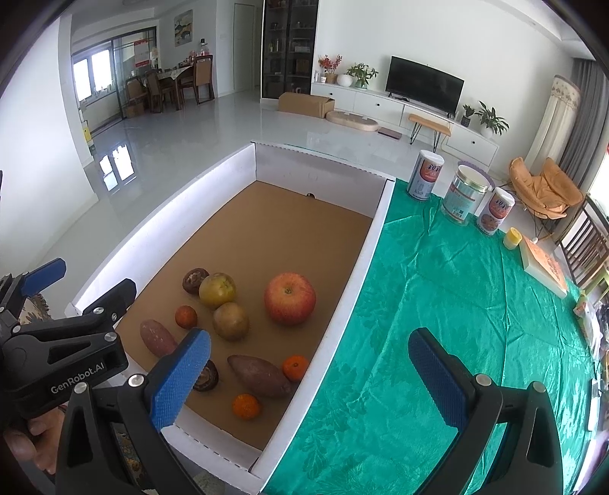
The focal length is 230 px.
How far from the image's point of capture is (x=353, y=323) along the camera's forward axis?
312mm

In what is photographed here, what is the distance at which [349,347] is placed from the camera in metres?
0.290

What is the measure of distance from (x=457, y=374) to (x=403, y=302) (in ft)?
0.952

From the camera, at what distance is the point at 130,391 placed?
5.3cm

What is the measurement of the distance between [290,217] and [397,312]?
25.2 cm

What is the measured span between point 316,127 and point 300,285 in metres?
2.395

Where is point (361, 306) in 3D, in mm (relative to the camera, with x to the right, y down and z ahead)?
(78, 65, 330)

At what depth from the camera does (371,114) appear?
2268 mm

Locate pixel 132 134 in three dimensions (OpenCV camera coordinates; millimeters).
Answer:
(-2510, -1829, 2263)

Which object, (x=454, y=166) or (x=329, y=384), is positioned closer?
(x=329, y=384)

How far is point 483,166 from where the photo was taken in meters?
1.978

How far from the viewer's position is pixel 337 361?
0.912ft

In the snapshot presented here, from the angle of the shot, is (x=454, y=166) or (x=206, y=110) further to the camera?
(x=206, y=110)

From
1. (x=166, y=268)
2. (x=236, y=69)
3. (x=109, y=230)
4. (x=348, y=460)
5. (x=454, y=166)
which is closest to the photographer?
(x=348, y=460)

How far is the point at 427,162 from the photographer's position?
443mm

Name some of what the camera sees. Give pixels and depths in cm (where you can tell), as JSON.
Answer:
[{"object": "red apple", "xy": [290, 298], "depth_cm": 27.2}, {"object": "white-walled box", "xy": [343, 301], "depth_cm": 22.3}, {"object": "flat book-like box", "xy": [544, 267]}, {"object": "small yellow cup", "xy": [512, 238]}, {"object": "green cloth", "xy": [457, 305], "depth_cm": 33.9}]

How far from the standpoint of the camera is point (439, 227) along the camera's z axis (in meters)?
0.462

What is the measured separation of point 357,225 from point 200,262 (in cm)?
28.9
